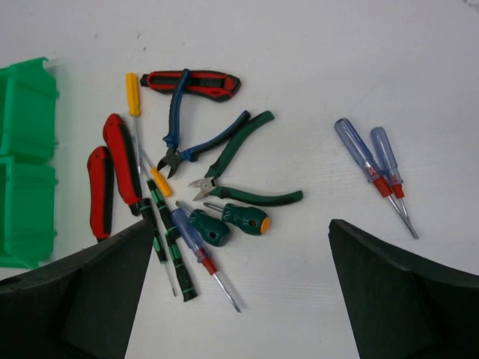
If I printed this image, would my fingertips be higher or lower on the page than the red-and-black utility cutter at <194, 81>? lower
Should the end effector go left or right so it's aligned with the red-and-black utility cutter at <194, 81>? left
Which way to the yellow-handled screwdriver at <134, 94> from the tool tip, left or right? left
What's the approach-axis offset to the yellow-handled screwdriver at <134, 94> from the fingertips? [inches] approx. 12.5 inches
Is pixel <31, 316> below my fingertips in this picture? yes
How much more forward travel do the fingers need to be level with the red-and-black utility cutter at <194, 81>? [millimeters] approx. 295 millimeters
